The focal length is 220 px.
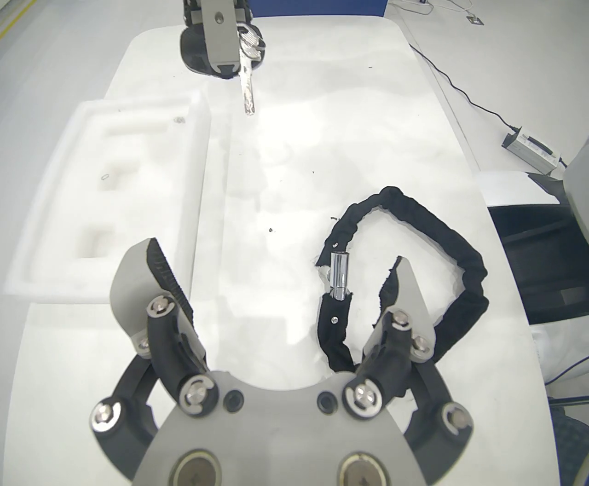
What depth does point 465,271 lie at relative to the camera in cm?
24.0

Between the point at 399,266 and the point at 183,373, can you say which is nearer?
the point at 183,373

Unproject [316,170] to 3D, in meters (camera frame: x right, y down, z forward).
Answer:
(0.049, -0.108, 0.308)

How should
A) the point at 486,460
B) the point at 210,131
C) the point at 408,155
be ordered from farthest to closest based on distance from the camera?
the point at 210,131, the point at 408,155, the point at 486,460

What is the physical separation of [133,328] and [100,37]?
104.03 inches

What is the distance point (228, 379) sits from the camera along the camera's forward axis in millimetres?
62

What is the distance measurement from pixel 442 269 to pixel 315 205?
16.9 centimetres

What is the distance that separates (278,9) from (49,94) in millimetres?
1863

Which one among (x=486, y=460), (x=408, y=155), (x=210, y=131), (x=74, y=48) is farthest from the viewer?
(x=74, y=48)

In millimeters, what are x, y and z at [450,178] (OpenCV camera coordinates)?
(235, -96, 298)

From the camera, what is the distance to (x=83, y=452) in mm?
186

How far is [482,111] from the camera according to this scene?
1.190 m

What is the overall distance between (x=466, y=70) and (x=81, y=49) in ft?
9.200

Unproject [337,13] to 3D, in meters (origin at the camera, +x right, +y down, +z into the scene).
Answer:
(0.132, -0.551, 0.482)

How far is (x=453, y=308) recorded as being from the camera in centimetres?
22.5

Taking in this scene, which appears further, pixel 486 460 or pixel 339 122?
pixel 339 122

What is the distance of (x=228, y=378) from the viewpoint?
6.2cm

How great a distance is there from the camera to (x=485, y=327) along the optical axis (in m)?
0.225

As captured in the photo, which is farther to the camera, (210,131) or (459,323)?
(210,131)

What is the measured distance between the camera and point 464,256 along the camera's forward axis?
0.235m

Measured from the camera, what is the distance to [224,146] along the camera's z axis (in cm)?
32.8

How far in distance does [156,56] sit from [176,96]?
0.228 meters

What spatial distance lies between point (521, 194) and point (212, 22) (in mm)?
859
